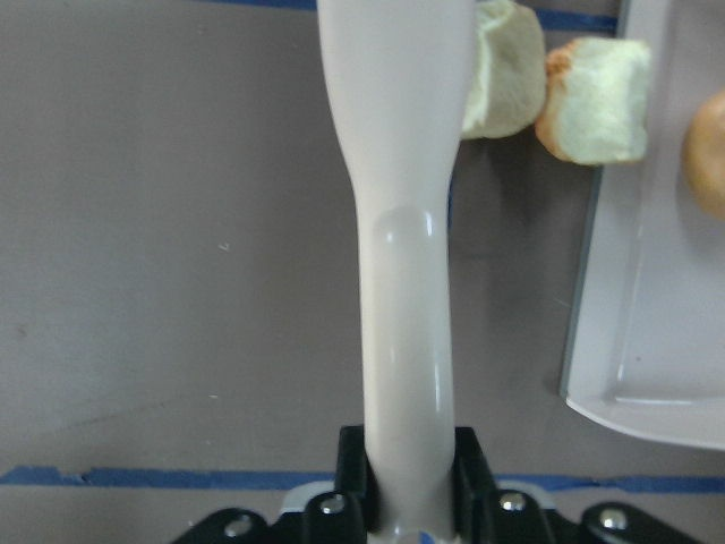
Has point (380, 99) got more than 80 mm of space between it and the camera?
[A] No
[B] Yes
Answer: B
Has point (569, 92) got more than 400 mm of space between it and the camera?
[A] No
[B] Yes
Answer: A
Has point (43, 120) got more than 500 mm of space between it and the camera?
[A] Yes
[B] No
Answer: B
